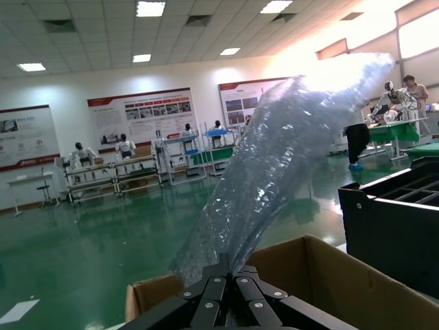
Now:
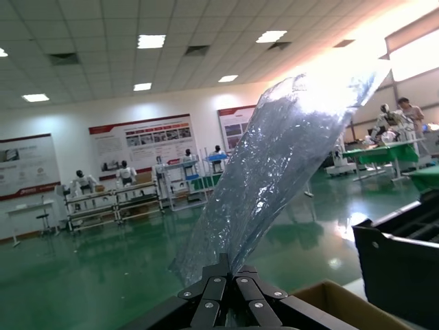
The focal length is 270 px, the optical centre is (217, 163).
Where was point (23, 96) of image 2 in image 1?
[19, 65]
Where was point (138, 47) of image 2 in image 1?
[137, 15]
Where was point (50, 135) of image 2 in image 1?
[48, 106]
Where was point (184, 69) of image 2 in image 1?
[185, 40]
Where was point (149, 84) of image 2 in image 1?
[148, 56]
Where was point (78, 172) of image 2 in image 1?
[77, 144]
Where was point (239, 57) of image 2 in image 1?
[241, 28]
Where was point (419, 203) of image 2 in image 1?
[409, 169]
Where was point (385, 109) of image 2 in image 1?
[389, 87]
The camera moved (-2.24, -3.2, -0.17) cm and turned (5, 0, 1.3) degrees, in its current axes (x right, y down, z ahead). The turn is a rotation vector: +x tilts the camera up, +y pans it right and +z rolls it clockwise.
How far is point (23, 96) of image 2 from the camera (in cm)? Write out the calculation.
In image 1: (19, 65)
Lens distortion: small
With the camera's turn undone = (19, 65) rotated by (-5, 0, -1.3) degrees = (22, 95)
Shift in x = 22 - 23 = -1 px, too small to triangulate
Estimated depth ≈ 610.4 cm
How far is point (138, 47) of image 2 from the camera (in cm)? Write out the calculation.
In image 1: (137, 15)
Lens distortion: small
With the camera's turn undone = (137, 15) rotated by (-5, 0, -1.3) degrees = (137, 46)
Shift in x = 137 - 138 = -1 px, too small to triangulate
Estimated depth ≈ 506.8 cm
